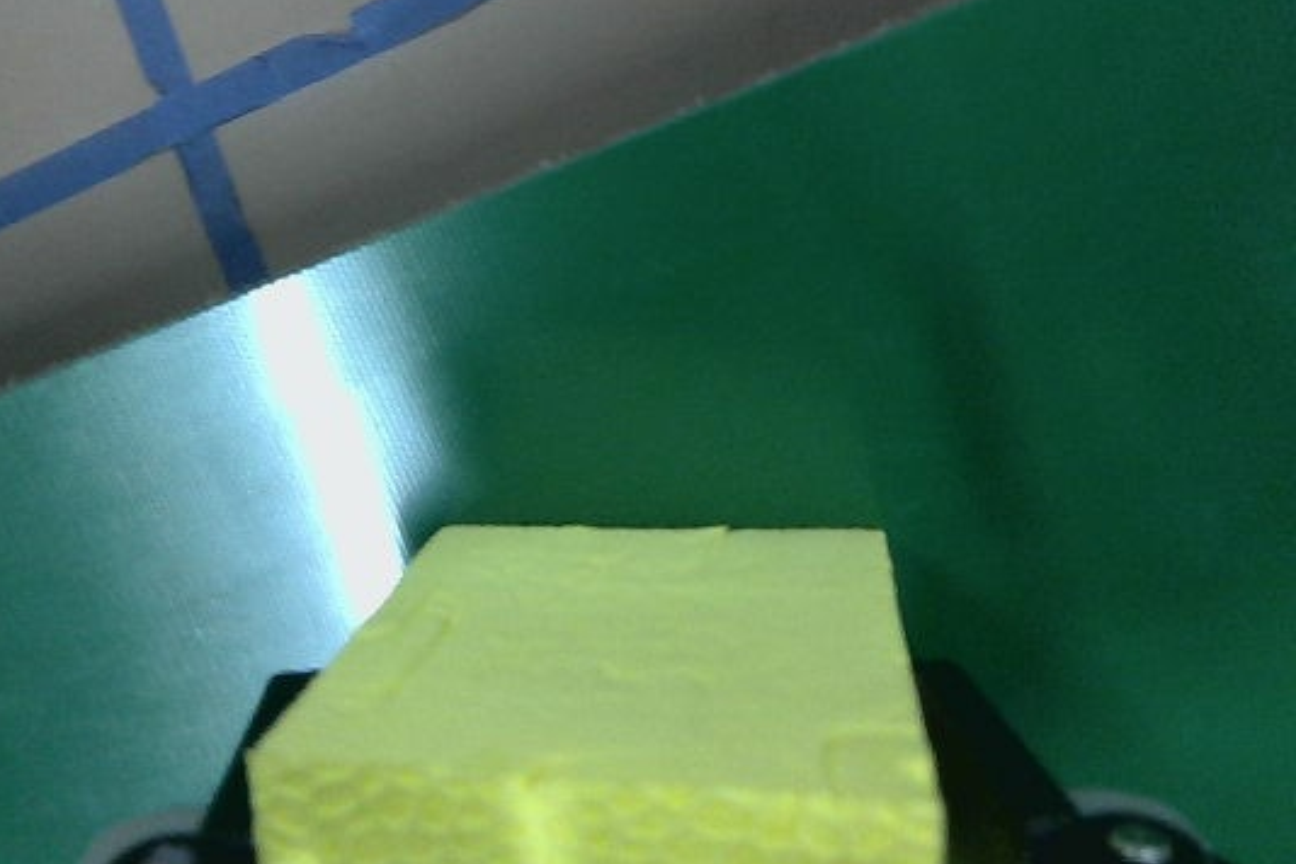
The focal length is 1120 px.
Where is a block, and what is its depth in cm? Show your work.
Pixel: (571, 702)
Edges: (294, 705), (916, 705)
Size in pixels = 916 - 294 = 622 px
True size ≈ 6.4 cm
Distance from the camera = focal length · true size / size in pixels = 1120 · 6.4 / 622 = 11.5 cm
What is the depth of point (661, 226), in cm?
14.9
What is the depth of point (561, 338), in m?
0.155
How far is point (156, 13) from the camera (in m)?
0.235
